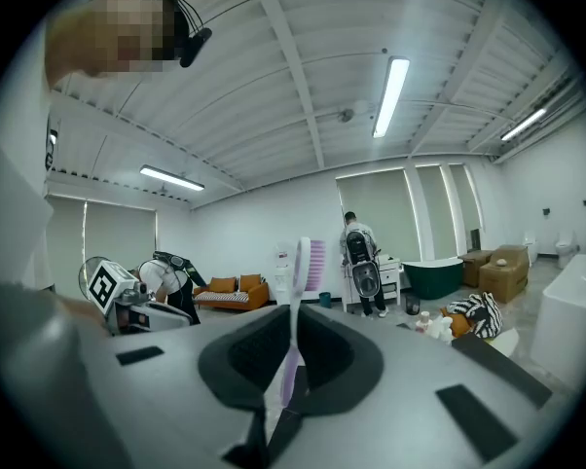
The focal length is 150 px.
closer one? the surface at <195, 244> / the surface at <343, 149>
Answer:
The surface at <343, 149>
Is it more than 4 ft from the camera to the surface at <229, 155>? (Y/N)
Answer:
Y
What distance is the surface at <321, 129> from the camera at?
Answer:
6.1 ft
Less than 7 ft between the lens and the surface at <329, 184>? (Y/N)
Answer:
N
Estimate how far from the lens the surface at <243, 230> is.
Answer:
10.7 ft
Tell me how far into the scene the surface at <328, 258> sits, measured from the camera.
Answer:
9.1 ft
